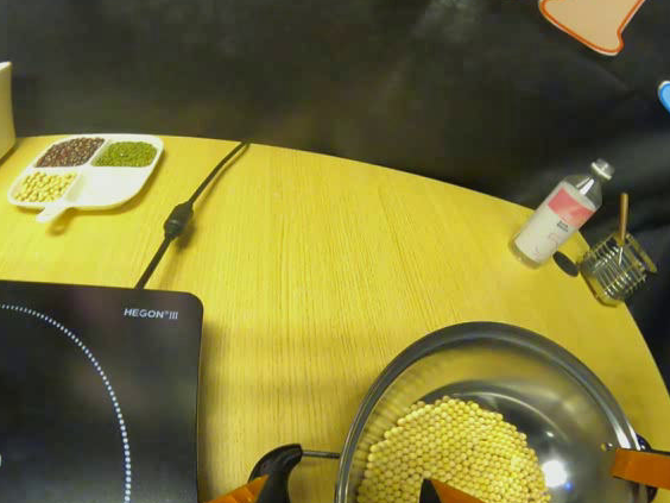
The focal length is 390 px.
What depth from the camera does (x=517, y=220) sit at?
1.764 ft

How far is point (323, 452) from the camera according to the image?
0.193m

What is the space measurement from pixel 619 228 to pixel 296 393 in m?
0.543

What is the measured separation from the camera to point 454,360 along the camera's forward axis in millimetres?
220

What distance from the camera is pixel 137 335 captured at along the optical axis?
176 millimetres

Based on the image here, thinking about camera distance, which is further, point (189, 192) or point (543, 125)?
point (543, 125)

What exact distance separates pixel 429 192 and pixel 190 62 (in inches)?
13.94

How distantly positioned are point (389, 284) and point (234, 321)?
14.7 centimetres

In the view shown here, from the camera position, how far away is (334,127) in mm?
453

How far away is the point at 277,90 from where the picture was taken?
0.403 m

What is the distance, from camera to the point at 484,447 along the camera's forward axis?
211 millimetres

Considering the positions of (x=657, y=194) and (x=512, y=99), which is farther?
(x=657, y=194)

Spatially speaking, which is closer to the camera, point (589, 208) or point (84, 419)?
point (84, 419)

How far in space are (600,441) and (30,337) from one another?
0.387 metres

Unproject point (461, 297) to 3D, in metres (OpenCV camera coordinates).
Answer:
(0.127, 0.049, 0.362)

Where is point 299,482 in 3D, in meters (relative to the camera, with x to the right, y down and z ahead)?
(-0.022, 0.149, 0.180)

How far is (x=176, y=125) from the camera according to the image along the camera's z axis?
1.365 feet
